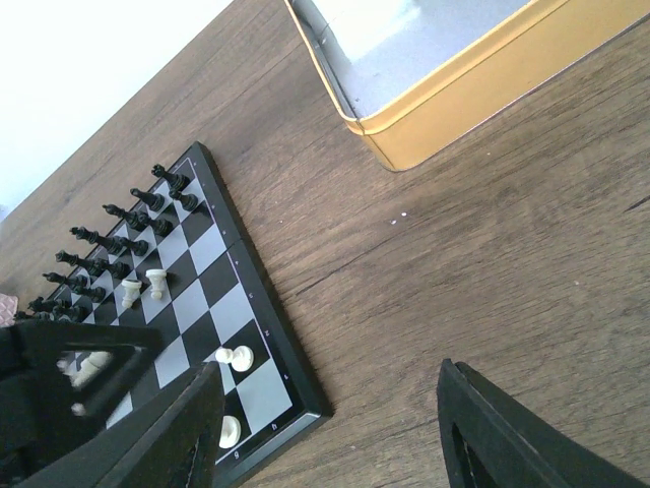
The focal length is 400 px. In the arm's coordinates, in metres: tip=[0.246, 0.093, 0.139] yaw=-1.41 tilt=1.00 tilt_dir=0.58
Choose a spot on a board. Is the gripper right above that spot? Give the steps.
Board: at (219, 300)
Spot straight below the gripper: (469, 408)
Gap right in the picture ≈ -0.162 m
Gap up in the picture ≈ 0.075 m
Picture right, in the arm's axes = (cos(yaw), sin(yaw)) = (cos(-1.41), sin(-1.41)) = (0.160, -0.987)
Picture up, in the arm's axes = (-sin(yaw), cos(yaw)) = (0.987, 0.160)
Move = gap right · picture right + gap up · picture up = -0.162 · (0.160, -0.987) + 0.075 · (0.987, 0.160) = (0.048, 0.172) m
Target = tip + move = (0.246, 0.093) + (0.048, 0.172) = (0.294, 0.265) m
Distance to move = √(0.048² + 0.172²) = 0.179 m
Lined up (within 0.02 m)? 0.179 ≥ 0.02, so no
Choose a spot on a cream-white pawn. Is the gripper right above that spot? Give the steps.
Cream-white pawn: at (240, 358)
Spot straight below the gripper: (469, 408)
Gap right in the picture ≈ -0.131 m
Gap up in the picture ≈ 0.031 m
Picture right, in the arm's axes = (cos(yaw), sin(yaw)) = (cos(-1.41), sin(-1.41)) = (0.160, -0.987)
Picture up, in the arm's axes = (-sin(yaw), cos(yaw)) = (0.987, 0.160)
Move = gap right · picture right + gap up · picture up = -0.131 · (0.160, -0.987) + 0.031 · (0.987, 0.160) = (0.010, 0.134) m
Target = tip + move = (0.246, 0.093) + (0.010, 0.134) = (0.256, 0.227) m
Distance to move = √(0.010² + 0.134²) = 0.134 m
Lined up (within 0.02 m)? 0.134 ≥ 0.02, so no
